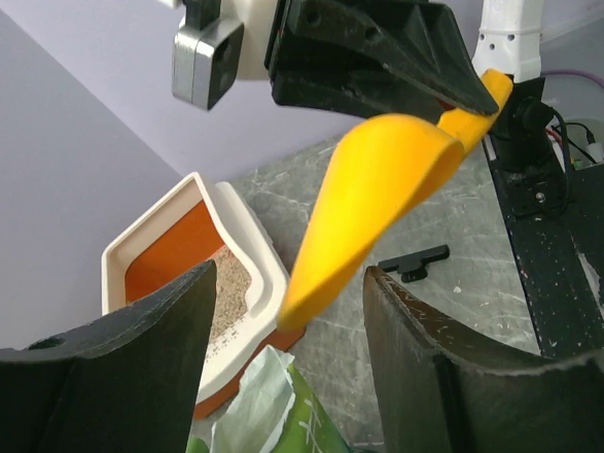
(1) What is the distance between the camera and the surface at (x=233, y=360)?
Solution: I'd say 49.0 cm.
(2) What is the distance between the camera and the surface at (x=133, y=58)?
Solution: I'd say 81.8 cm.
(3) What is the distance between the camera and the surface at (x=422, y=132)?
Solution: I'd say 15.9 cm.
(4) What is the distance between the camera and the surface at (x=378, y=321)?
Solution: I'd say 12.0 cm.
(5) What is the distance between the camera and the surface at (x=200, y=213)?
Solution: I'd say 78.3 cm.
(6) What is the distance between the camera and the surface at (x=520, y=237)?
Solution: I'd say 49.7 cm.
